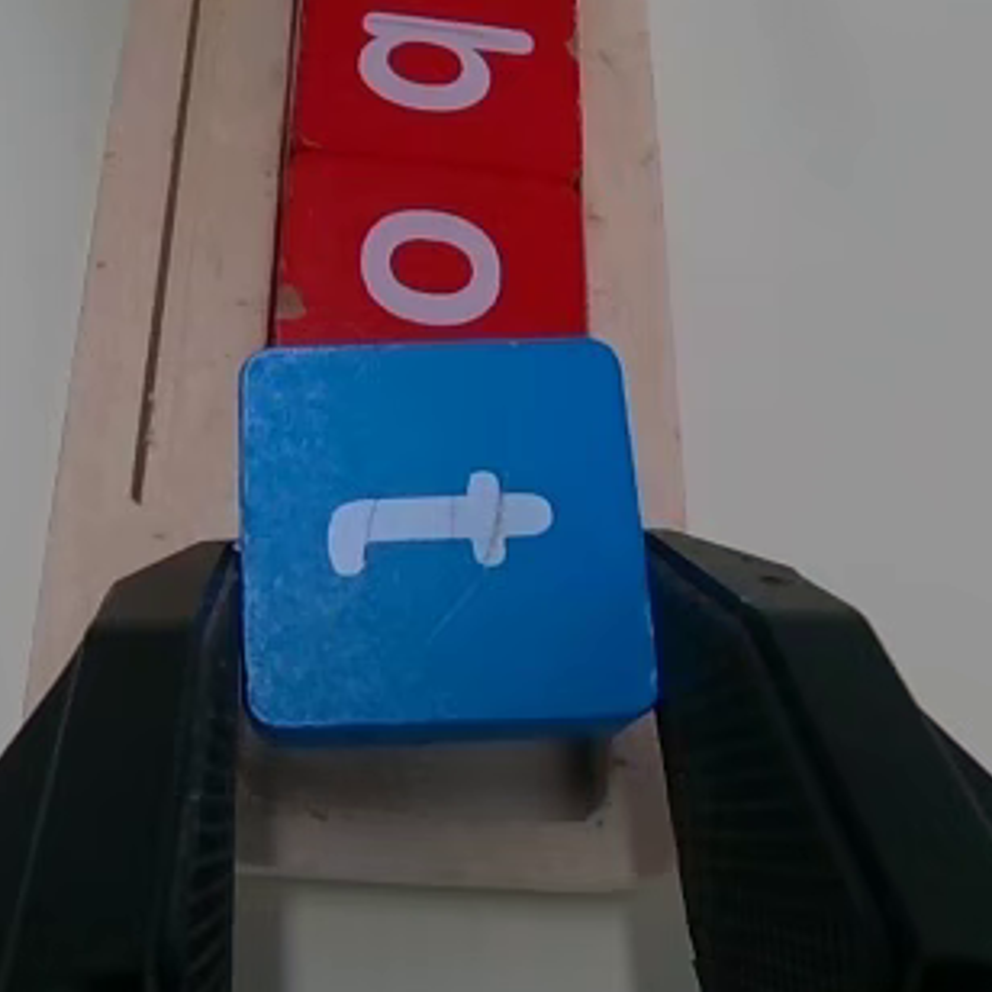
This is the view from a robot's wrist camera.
A gripper closing on the blue block at pixel <439, 491> needs an opening of about 3.0 cm.
The z-distance from the camera to the blue block at pixel <439, 491> is 9.7 cm.
